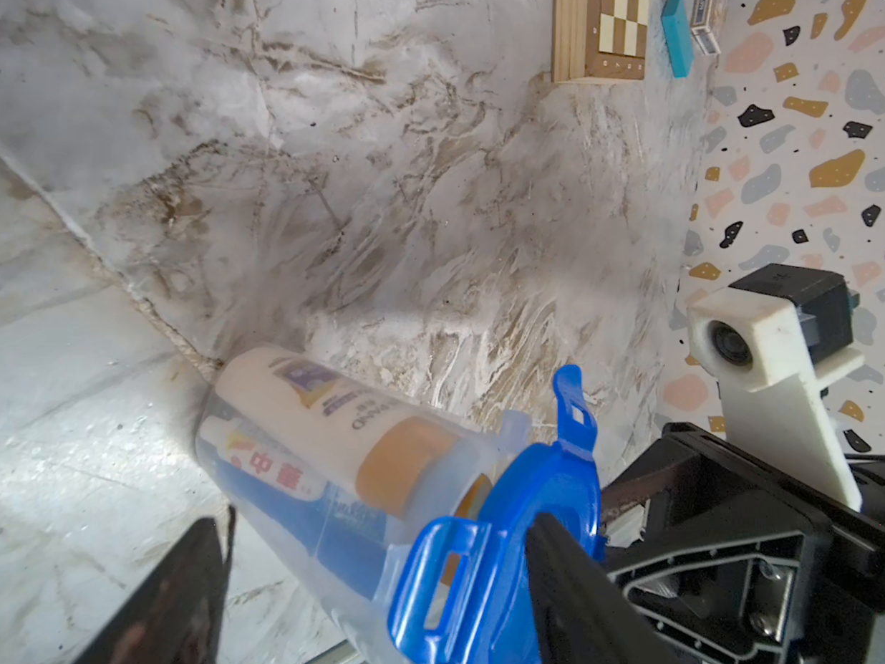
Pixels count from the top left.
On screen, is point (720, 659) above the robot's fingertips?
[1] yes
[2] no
[2] no
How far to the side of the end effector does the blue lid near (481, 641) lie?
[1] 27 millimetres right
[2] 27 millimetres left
[1] 27 millimetres right
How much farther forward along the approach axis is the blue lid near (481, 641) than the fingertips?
12 millimetres
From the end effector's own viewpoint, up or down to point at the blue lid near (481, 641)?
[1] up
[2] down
[2] down
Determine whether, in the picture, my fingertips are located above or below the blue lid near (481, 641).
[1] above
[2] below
[1] above
